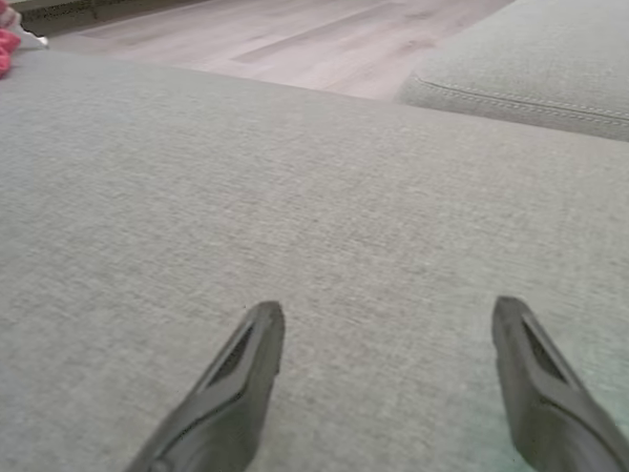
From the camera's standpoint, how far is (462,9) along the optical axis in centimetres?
240.0

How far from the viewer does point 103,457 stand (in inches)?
3.89

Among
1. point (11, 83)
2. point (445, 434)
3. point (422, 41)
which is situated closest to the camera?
point (445, 434)

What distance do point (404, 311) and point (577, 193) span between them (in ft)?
0.297

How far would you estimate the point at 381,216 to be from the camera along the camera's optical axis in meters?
0.164

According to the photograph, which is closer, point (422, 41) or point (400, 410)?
point (400, 410)

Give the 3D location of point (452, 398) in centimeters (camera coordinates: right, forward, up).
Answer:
(2.8, 10.1, -3.3)

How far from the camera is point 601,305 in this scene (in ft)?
0.400

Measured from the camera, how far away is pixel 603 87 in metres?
0.397

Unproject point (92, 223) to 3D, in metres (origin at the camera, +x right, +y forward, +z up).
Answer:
(-0.068, 0.171, 0.003)

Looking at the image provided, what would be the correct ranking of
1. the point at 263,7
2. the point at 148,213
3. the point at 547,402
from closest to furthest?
the point at 547,402, the point at 148,213, the point at 263,7

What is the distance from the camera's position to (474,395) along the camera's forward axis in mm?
102

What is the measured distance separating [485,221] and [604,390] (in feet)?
0.231

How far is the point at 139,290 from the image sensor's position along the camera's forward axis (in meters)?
0.140

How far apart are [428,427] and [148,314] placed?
73mm

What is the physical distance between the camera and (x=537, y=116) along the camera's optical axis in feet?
1.343

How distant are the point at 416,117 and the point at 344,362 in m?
0.161

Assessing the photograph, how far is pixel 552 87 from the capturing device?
41.3cm

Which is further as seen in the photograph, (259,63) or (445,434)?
(259,63)

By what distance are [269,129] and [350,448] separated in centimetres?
16.5

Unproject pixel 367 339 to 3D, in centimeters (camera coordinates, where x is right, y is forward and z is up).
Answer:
(1.2, 11.8, -2.4)

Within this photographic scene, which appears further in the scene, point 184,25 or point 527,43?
point 184,25

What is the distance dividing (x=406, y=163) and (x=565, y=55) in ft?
1.078
